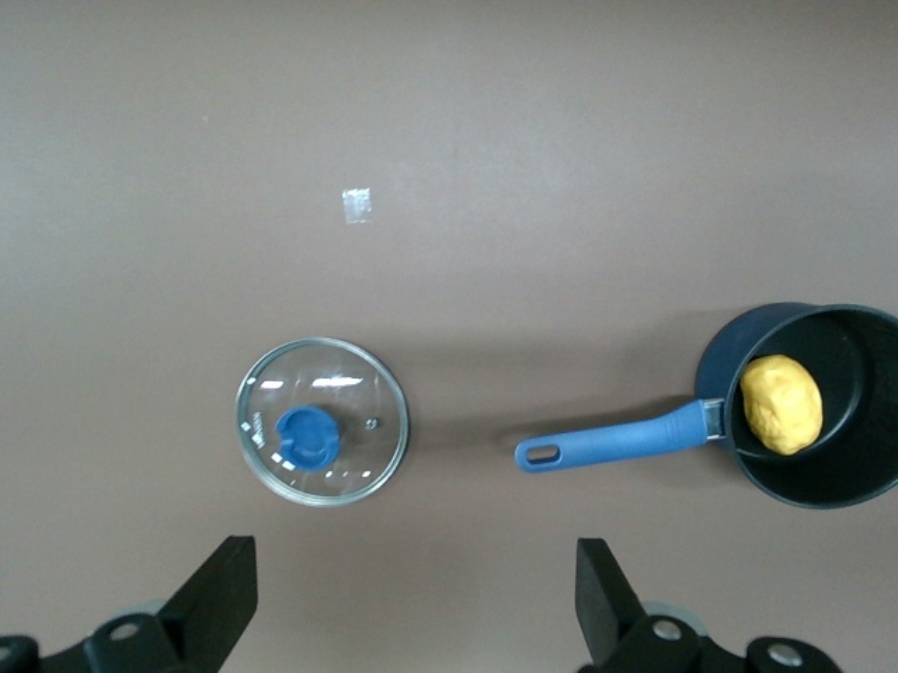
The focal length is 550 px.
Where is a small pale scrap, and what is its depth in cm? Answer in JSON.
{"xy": [358, 205], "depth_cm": 50.1}
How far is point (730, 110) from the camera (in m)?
0.471
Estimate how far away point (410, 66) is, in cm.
47.8
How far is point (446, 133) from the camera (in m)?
0.486
